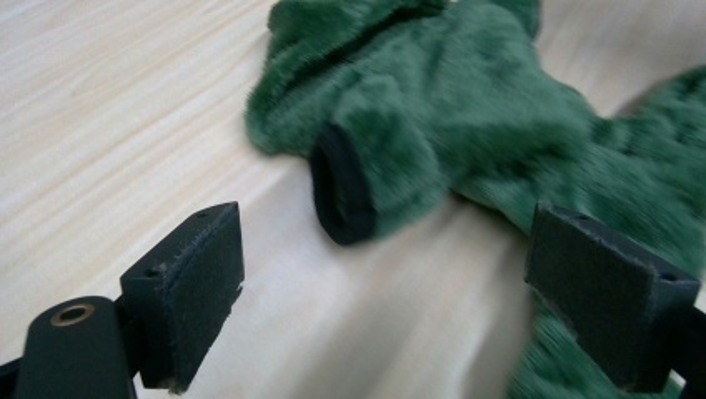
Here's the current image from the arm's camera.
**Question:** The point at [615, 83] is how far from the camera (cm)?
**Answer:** 22.2

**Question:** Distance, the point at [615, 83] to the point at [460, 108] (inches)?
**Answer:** 5.7

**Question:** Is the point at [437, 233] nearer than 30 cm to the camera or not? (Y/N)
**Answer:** Y

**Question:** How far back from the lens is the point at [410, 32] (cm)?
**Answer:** 19.1

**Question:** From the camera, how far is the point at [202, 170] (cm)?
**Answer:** 18.3

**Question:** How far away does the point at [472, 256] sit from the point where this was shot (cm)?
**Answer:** 16.3

